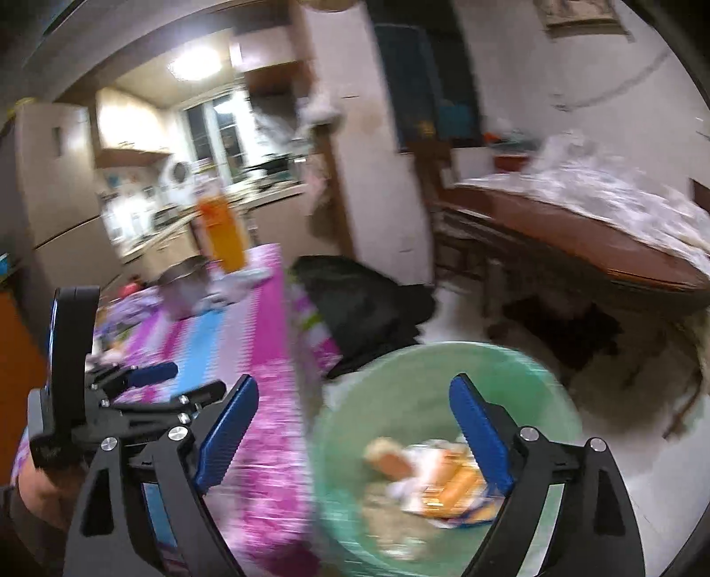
Prompt: Which is the more distant of the surface at (x=164, y=146) and the round green plastic-lined trash bin at (x=399, y=386)?
A: the surface at (x=164, y=146)
B: the round green plastic-lined trash bin at (x=399, y=386)
Response: A

Prompt: Report the point-to-point distance between the round green plastic-lined trash bin at (x=399, y=386) and the collected trash at (x=437, y=477).
A: 12.7 cm
B: 45.7 cm
C: 86.9 cm
D: 24.0 cm
Response: A

Prompt: Check whether the distance from the camera to the collected trash at (x=437, y=477) exceeds 50 cm.
A: No
B: Yes
Response: A

